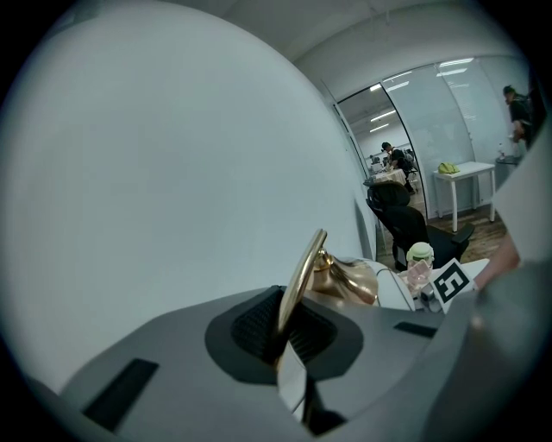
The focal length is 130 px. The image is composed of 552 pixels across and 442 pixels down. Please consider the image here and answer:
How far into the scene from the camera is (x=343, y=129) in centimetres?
158.5

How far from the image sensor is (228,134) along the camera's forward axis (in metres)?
0.196

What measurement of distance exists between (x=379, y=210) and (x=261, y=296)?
2.762 feet

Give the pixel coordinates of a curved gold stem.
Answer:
[302, 272]

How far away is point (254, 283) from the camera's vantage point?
0.178 metres

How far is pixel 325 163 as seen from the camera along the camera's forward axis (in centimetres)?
52.2

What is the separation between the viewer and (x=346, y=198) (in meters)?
0.653

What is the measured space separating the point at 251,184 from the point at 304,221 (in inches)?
6.14

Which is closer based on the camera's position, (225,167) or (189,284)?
(189,284)

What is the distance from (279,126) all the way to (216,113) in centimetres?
19.6

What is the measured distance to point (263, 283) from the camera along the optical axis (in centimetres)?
18.8

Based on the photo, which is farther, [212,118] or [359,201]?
[359,201]

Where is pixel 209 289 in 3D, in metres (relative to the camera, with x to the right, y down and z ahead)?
(-0.080, 0.081, 0.133)

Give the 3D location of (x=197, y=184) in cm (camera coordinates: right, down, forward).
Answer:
(-10.2, -4.7, 14.9)

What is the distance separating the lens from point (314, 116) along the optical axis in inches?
24.67

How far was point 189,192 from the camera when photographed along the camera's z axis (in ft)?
0.458

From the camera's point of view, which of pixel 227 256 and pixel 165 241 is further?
pixel 227 256

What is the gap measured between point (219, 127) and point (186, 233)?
0.601 feet
